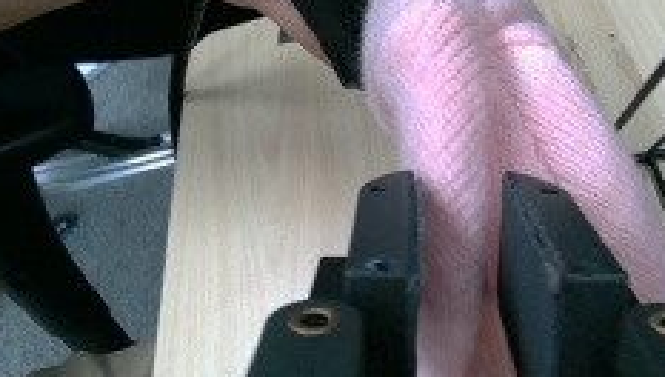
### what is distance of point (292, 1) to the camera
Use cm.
24.9

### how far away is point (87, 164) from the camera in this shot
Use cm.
140.7

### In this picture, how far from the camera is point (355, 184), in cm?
35.4

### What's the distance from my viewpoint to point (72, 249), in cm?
133.4

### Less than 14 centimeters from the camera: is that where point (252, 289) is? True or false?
False.

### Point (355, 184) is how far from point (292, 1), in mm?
131

